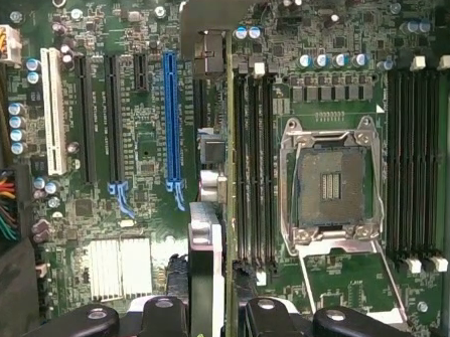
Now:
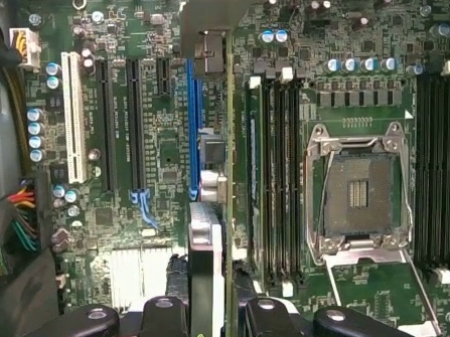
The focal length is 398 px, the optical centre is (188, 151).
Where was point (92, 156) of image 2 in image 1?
[71, 149]
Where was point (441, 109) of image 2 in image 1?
[411, 103]
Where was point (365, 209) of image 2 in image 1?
[338, 201]
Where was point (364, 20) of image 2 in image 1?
[335, 17]
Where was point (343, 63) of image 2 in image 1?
[315, 59]
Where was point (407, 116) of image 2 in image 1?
[378, 110]
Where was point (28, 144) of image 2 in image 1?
[10, 137]
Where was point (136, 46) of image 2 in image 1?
[114, 43]
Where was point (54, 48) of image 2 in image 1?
[35, 45]
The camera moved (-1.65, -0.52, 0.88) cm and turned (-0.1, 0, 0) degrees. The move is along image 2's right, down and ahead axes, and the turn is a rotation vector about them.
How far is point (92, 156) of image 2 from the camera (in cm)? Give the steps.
Match in image 1: (71, 149)
Lens distortion: small
Without the rotation = (71, 149) rotated by (0.1, 0, 0) degrees = (71, 148)
Disparity in x = 71 - 92 = -21 px
Pixels from centre = 71 - 188 = -117 px
Depth = (focal length * move right - pixels from centre * move ahead) / disparity = (398 * (-1.65) - (-117) * 0.88) / (-21) = (-656.7 - (-102.96)) / (-21) = -553.74 / (-21) = 26.4 cm
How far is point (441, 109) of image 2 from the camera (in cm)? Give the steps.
Match in image 1: (411, 103)
Lens distortion: small
Without the rotation = (411, 103) rotated by (0.1, 0, 0) degrees = (411, 102)
Disparity in x = 411 - 441 = -30 px
Pixels from centre = 411 - 188 = 223 px
Depth = (focal length * move right - pixels from centre * move ahead) / disparity = (398 * (-1.65) - 223 * 0.88) / (-30) = (-656.7 - 196.24) / (-30) = -852.94 / (-30) = 28.4 cm
